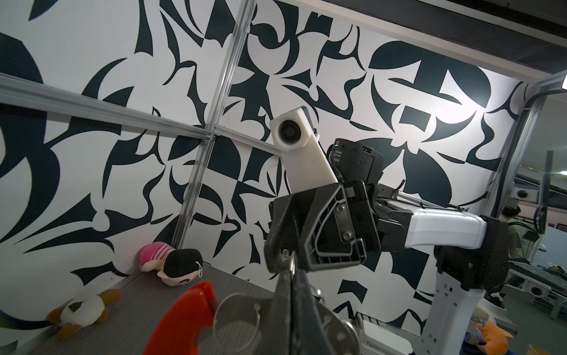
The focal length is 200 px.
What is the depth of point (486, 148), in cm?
69.4
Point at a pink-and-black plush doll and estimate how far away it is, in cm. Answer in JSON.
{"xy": [178, 264], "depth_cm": 55.2}
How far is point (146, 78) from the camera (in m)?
0.439
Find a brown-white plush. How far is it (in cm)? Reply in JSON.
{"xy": [85, 311], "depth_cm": 40.0}
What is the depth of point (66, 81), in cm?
30.9
